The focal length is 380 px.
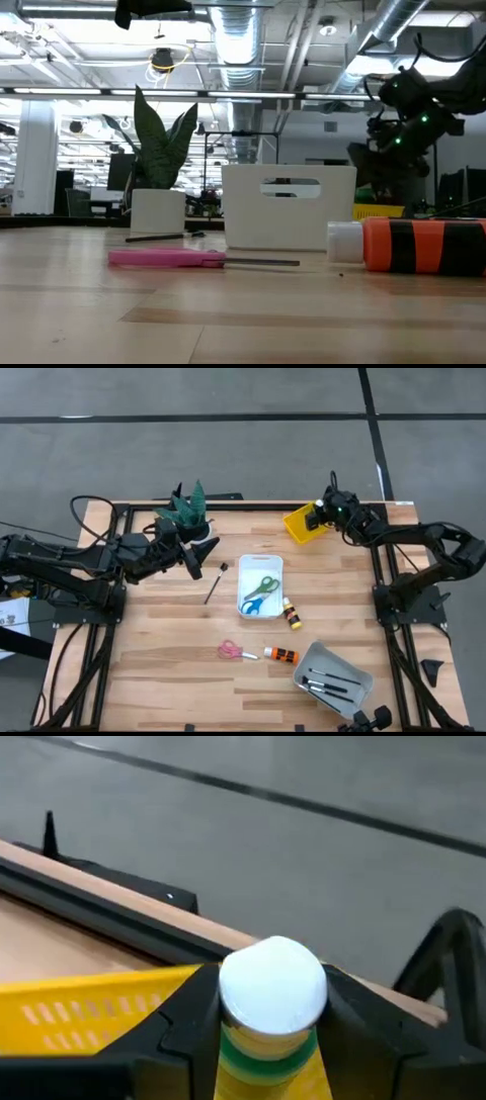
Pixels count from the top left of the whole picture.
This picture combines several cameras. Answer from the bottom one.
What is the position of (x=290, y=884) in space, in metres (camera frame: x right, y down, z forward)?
(0.179, -0.128, 1.445)

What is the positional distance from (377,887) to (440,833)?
0.468 meters

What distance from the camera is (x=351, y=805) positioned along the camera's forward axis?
1766 millimetres

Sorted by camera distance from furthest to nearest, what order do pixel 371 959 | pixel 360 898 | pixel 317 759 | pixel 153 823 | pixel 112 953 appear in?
pixel 317 759 > pixel 153 823 > pixel 360 898 > pixel 371 959 > pixel 112 953

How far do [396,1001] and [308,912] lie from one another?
1.155 m

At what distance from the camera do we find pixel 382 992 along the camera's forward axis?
22.1 centimetres

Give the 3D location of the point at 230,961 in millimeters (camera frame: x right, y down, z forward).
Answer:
(-3, 11, 94)

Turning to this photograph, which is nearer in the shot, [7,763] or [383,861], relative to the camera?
[383,861]

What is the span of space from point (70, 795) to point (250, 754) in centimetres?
94.4

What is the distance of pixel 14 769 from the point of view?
1913mm

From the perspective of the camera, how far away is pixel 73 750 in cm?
203.4

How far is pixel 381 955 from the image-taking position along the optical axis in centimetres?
125.2

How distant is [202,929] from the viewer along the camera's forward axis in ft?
0.775

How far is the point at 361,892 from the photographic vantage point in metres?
1.421

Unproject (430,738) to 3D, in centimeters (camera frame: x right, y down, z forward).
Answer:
(105.9, -101.6, 217.6)

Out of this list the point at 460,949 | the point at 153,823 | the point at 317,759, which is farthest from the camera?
the point at 317,759

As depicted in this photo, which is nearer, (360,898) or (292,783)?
(360,898)

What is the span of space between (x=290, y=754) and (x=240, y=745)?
0.932 feet

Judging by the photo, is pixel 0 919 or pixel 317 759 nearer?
pixel 0 919

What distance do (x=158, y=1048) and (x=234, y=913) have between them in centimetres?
128.9

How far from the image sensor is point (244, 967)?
9.2 centimetres

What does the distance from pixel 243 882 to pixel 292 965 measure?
53.51 inches

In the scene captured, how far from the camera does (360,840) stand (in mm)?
1610
